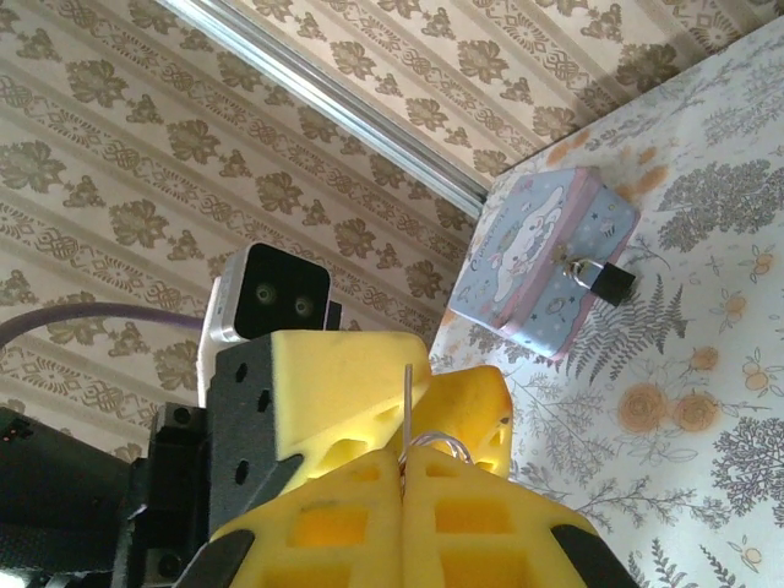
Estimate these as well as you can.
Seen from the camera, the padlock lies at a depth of 43cm.
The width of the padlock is 3cm.
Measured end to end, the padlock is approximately 6cm.
